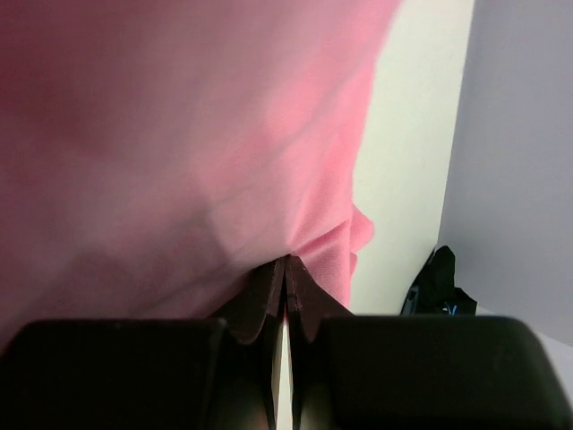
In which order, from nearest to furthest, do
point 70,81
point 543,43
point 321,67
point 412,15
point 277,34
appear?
1. point 70,81
2. point 277,34
3. point 321,67
4. point 412,15
5. point 543,43

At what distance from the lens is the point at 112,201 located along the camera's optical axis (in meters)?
0.093

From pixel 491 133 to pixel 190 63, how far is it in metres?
0.426

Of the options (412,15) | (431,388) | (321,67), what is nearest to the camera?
(431,388)

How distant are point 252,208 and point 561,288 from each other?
2.047ft

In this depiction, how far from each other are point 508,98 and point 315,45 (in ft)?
1.106

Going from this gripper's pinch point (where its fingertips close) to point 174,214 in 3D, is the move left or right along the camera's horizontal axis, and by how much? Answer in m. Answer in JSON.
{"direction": "left", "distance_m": 0.033}

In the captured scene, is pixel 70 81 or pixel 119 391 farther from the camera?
pixel 70 81

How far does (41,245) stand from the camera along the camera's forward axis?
0.277ft

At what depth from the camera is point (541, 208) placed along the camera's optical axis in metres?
0.456

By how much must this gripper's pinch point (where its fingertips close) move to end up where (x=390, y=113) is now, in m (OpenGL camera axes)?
(0.072, 0.088, -0.088)

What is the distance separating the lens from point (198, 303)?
12.1 centimetres

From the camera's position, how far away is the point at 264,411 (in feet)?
0.220

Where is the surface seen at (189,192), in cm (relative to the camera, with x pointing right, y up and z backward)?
(-2.9, 0.7, -10.9)

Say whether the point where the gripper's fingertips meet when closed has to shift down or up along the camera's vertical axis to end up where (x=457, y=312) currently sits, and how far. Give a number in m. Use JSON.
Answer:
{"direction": "down", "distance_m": 0.137}

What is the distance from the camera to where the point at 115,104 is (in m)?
0.087

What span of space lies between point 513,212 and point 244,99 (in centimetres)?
50.3

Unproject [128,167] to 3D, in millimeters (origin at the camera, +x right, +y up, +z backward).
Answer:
(-41, 12, -94)

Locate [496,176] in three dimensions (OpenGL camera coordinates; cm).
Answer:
(28.0, 4.9, -46.0)

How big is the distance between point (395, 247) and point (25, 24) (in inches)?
14.14

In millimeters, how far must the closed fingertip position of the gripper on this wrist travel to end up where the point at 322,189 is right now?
37

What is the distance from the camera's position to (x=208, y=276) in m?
0.121

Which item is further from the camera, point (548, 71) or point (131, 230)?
point (548, 71)

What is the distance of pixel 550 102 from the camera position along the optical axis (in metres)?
0.354

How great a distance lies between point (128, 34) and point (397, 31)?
169 mm

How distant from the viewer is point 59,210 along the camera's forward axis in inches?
3.34

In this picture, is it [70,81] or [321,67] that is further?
[321,67]
